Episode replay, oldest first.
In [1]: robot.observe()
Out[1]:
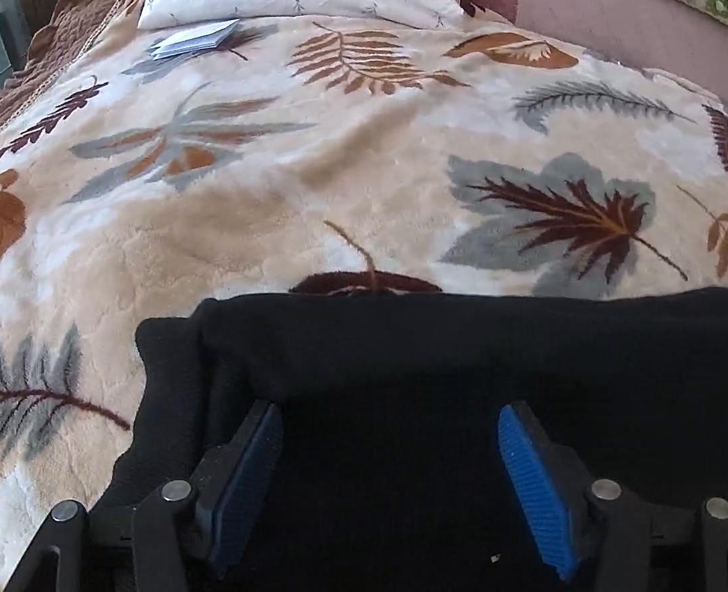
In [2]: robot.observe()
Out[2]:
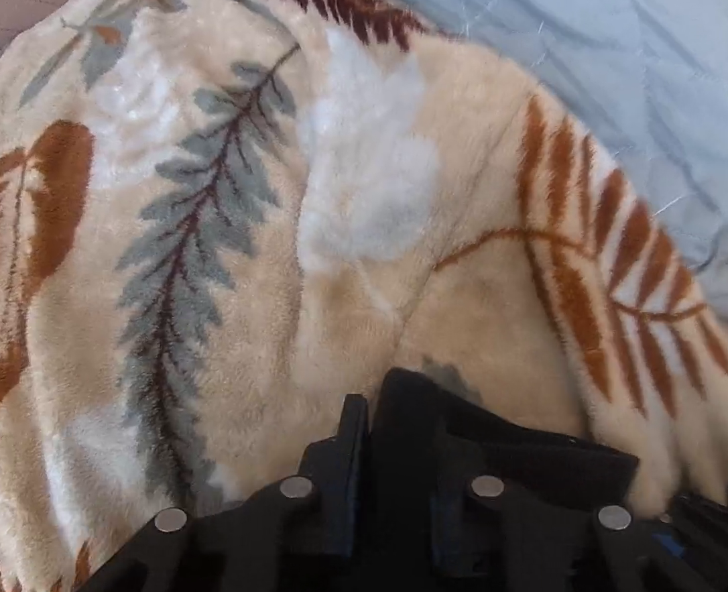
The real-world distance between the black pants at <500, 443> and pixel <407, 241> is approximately 8.3 centimeters.
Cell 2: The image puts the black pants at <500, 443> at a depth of 12.7 centimeters.
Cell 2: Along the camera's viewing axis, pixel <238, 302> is 15.7 centimeters out.
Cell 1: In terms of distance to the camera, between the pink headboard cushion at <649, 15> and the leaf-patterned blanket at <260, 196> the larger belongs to the pink headboard cushion.
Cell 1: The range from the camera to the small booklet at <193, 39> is 33.2 centimeters.
